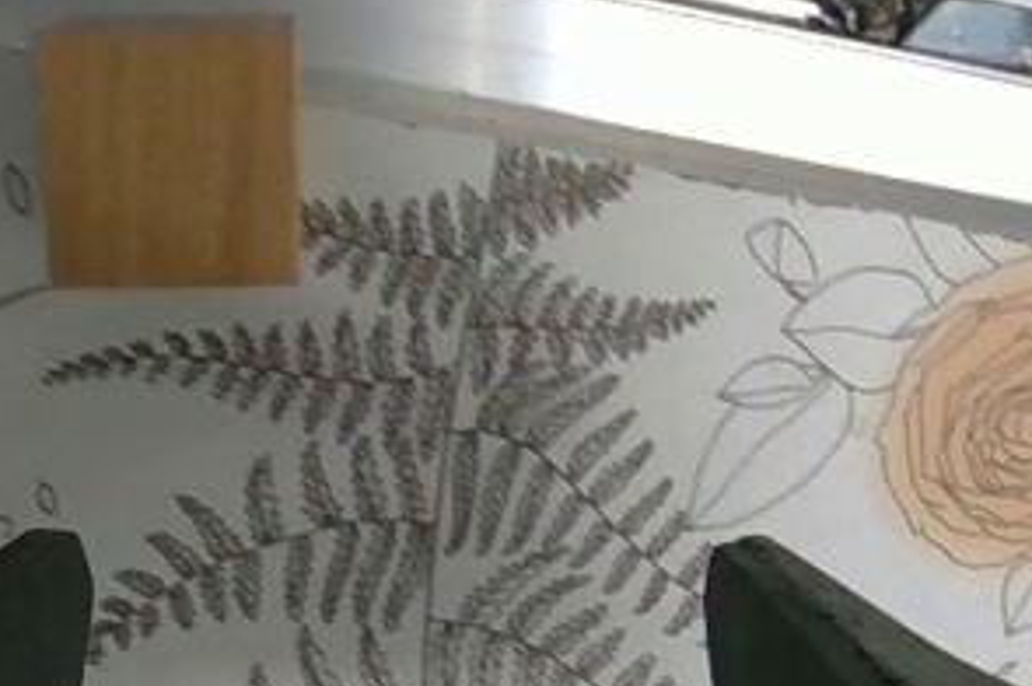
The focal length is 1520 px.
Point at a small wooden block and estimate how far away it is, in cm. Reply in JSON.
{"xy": [166, 92], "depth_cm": 14.5}
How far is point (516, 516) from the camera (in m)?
0.19
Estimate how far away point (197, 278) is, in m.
0.15
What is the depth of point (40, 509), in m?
0.18
